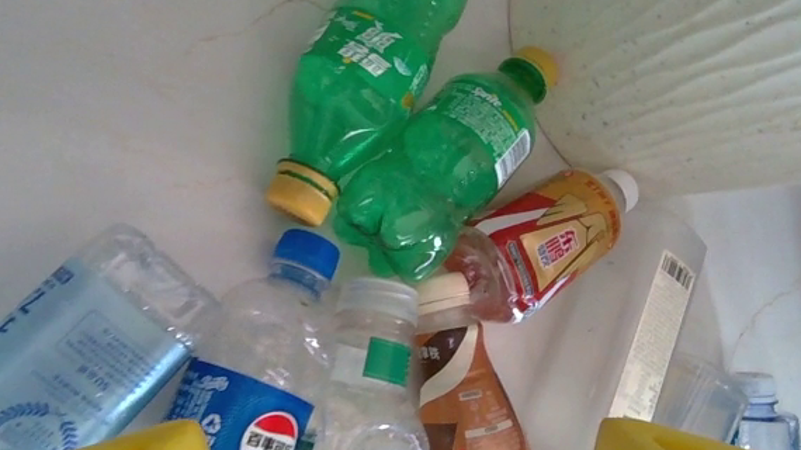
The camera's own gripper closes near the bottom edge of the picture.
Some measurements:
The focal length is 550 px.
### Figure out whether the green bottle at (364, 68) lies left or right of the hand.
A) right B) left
B)

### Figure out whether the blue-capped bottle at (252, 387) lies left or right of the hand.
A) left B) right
A)

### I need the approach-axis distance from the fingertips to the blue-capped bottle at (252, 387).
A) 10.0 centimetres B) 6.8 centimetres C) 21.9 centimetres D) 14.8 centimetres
A)

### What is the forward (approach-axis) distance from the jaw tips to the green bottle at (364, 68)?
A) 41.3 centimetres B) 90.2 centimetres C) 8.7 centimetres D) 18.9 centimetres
D)

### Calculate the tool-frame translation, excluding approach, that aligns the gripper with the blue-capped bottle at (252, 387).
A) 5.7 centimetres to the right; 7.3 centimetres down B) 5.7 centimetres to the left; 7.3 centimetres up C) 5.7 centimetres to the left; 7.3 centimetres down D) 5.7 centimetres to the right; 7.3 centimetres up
C)

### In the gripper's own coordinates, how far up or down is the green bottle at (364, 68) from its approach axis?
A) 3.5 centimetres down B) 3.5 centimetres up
B)

